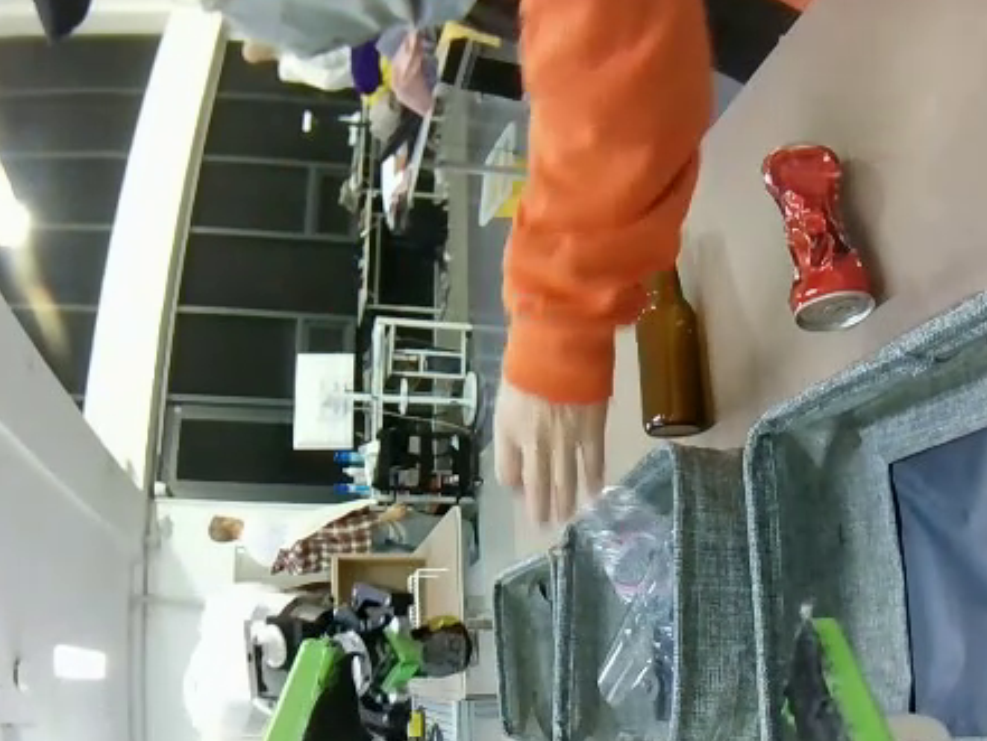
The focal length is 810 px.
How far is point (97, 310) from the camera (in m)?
5.092
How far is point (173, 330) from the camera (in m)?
5.591
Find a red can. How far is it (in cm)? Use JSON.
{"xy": [833, 301], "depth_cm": 46.8}
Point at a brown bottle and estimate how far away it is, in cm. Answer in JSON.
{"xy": [670, 352], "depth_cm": 68.2}
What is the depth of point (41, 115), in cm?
519.8
